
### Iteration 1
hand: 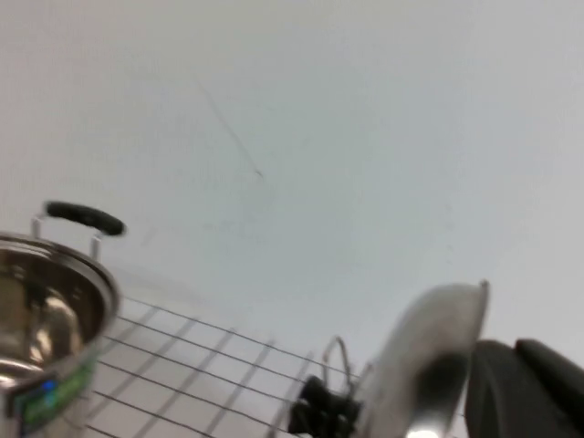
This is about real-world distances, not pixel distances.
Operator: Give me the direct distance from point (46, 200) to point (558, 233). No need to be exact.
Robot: 58 centimeters
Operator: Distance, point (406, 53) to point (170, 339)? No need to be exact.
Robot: 39 centimeters
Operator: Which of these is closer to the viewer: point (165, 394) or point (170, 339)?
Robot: Point (165, 394)

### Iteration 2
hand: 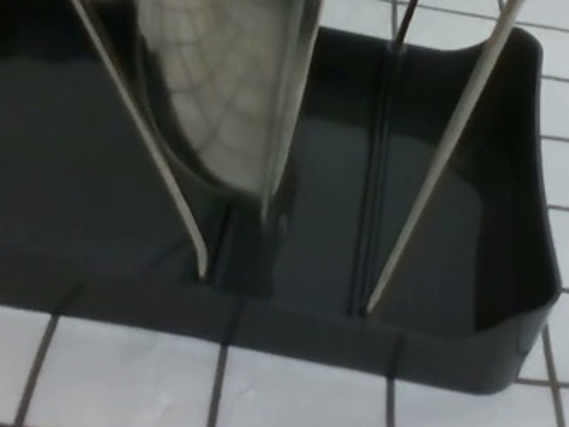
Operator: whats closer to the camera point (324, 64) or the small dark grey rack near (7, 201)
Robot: The small dark grey rack near (7, 201)
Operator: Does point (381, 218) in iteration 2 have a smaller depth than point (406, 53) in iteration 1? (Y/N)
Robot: Y
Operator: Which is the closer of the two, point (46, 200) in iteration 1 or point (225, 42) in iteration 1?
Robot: Point (225, 42) in iteration 1
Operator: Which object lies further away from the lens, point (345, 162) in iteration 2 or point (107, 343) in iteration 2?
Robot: Point (345, 162) in iteration 2
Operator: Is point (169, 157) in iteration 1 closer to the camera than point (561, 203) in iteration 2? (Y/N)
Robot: N
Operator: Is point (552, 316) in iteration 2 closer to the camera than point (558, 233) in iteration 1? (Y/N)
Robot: Y
